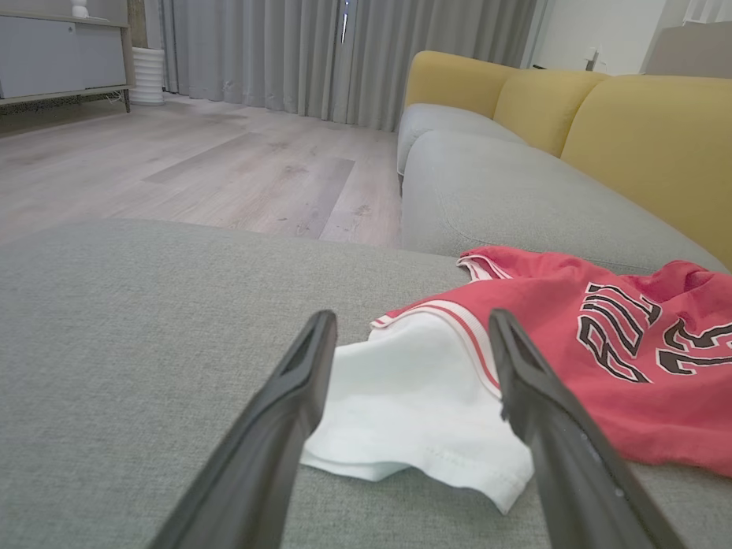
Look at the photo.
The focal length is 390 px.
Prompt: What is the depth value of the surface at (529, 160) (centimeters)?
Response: 107.8 centimeters.

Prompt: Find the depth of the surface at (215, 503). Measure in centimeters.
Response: 5.7 centimeters.

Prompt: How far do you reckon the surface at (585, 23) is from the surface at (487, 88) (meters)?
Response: 0.648 meters.

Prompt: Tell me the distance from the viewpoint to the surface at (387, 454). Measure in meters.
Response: 0.169 meters.

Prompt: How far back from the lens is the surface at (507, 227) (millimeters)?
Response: 598 millimeters.

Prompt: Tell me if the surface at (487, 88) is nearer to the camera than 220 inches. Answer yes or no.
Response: Yes.

